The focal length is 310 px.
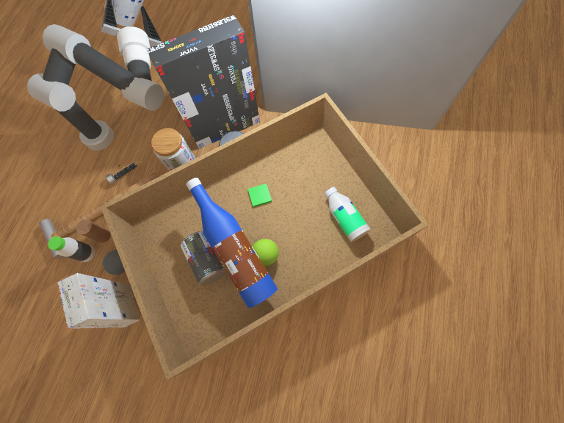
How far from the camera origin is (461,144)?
2.784ft

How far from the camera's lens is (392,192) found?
703 millimetres

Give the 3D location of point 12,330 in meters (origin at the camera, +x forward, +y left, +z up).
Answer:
(0.727, 0.638, -0.282)

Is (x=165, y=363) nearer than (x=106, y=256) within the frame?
Yes

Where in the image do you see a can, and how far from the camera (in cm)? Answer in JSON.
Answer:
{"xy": [202, 258], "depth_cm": 69.0}

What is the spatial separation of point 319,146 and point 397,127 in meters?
0.227

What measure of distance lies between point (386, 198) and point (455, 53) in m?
0.327

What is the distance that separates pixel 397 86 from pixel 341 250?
0.412 meters

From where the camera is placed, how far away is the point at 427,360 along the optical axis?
2.211ft

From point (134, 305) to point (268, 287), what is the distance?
0.335m

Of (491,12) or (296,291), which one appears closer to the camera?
(491,12)

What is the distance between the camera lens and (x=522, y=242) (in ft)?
2.467

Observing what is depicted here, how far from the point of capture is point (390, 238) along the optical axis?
2.509ft

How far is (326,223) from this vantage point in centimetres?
78.4

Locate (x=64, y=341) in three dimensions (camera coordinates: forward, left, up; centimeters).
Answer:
(71.4, 50.7, -30.2)

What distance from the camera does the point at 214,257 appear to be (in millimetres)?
699

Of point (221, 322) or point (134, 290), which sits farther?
point (221, 322)

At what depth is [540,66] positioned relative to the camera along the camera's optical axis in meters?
0.926

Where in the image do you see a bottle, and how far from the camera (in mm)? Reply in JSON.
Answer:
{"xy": [72, 248], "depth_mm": 705}

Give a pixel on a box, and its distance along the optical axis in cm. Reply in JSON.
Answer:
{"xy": [209, 79], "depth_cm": 68.1}
